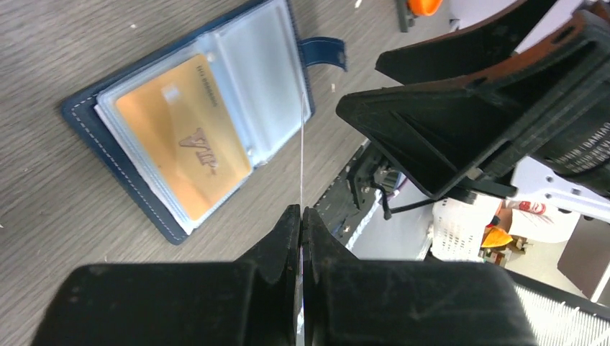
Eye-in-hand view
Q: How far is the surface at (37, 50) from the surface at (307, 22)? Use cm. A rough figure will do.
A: I'd say 18 cm.
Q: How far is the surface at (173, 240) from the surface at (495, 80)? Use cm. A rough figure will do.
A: I'd say 19 cm.
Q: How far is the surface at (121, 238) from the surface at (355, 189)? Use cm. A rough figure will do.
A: I'd say 26 cm.
